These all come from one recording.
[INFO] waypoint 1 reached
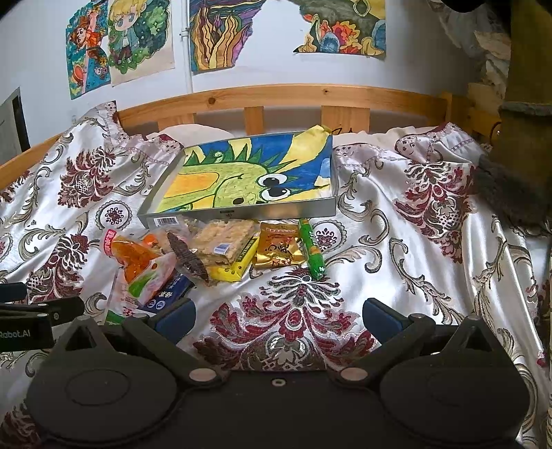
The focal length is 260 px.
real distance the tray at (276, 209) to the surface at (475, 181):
28.7 cm
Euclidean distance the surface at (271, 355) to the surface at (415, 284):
16.9 cm
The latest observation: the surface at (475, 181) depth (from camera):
25.2 cm
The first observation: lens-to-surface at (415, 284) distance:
24.9 cm
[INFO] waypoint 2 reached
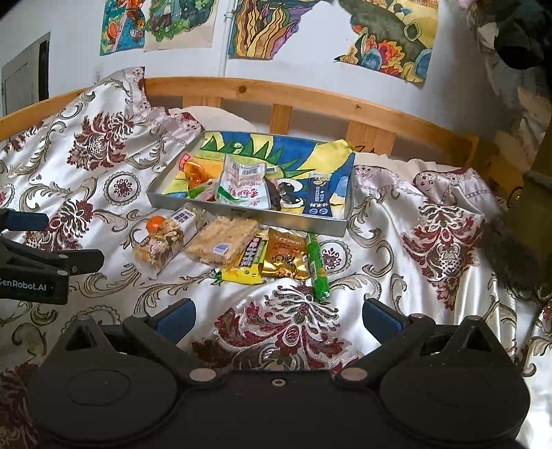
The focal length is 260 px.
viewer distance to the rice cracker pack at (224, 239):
33.4 cm
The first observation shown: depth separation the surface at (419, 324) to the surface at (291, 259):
23.4 cm
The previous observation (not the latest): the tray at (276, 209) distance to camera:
38.1 cm
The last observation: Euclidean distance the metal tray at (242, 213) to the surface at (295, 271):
13.2 cm
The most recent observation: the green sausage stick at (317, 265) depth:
30.9 cm
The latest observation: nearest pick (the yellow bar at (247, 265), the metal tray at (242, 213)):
The yellow bar
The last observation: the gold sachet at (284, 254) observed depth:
33.9 cm
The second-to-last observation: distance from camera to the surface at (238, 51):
54.2 cm
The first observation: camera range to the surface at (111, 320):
21.3 cm
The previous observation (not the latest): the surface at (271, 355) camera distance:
20.7 cm
